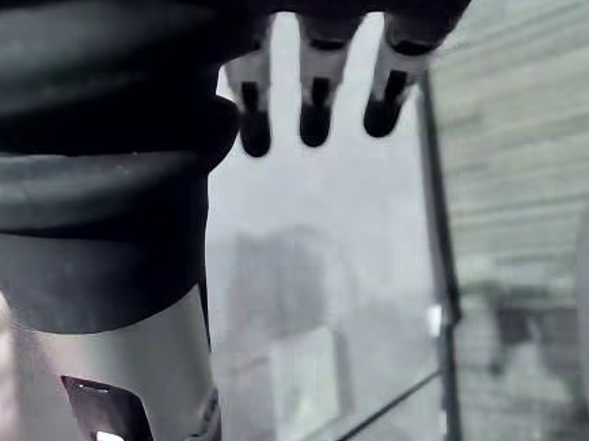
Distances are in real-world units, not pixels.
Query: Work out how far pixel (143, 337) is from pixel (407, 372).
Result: 20.1 inches
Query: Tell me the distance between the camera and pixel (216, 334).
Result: 12.2 inches
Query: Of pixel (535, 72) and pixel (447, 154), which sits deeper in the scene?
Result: Pixel (447, 154)
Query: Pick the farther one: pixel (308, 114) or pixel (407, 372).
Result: Pixel (407, 372)
